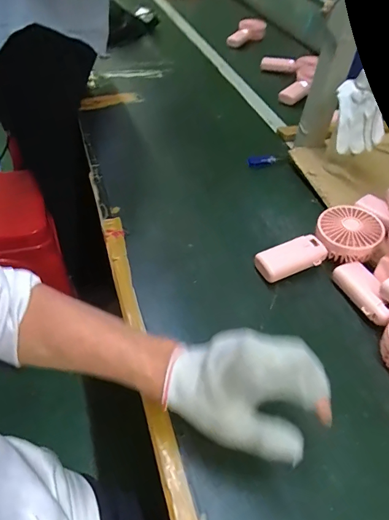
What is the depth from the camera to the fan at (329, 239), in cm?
51.9
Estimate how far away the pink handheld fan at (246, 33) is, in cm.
114.0
